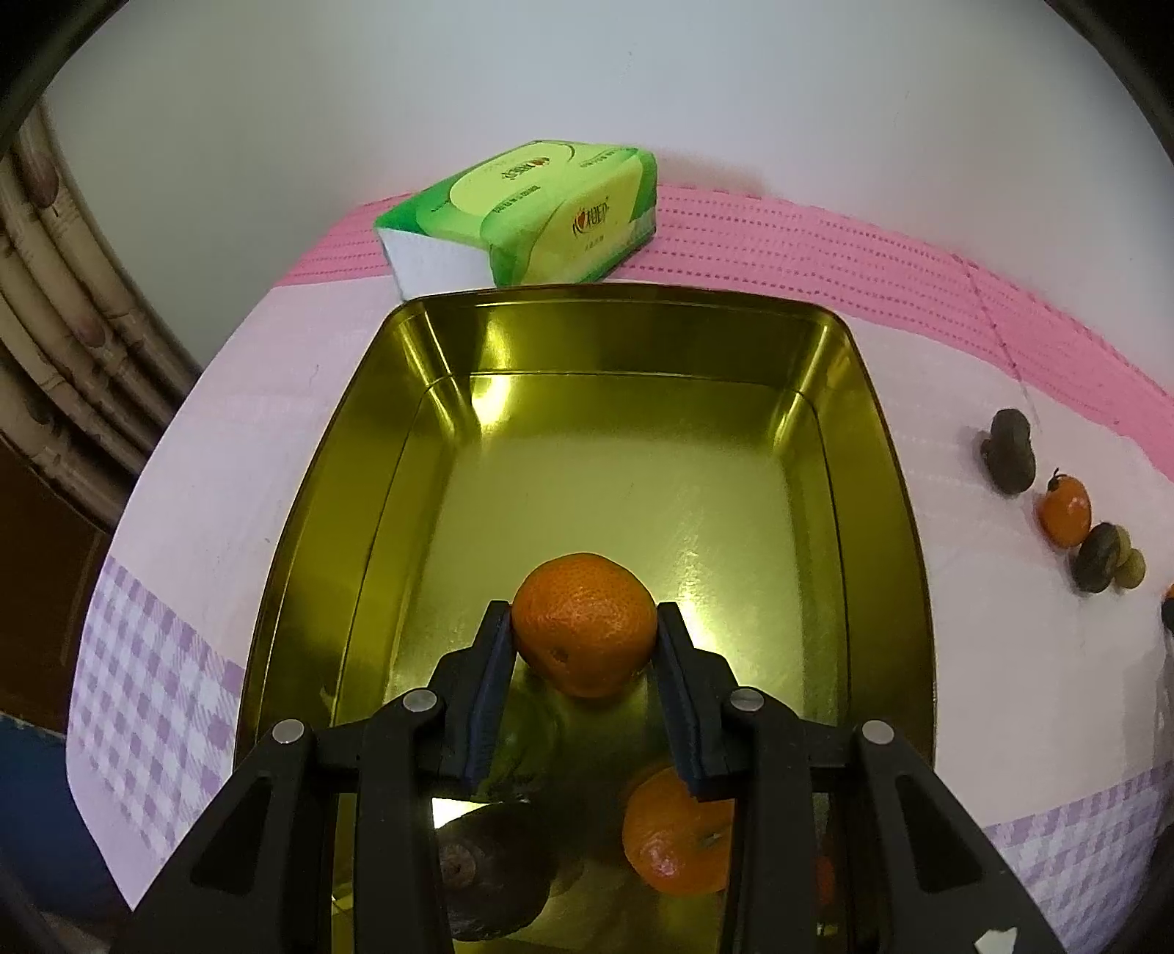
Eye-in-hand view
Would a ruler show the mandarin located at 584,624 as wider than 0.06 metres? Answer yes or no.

no

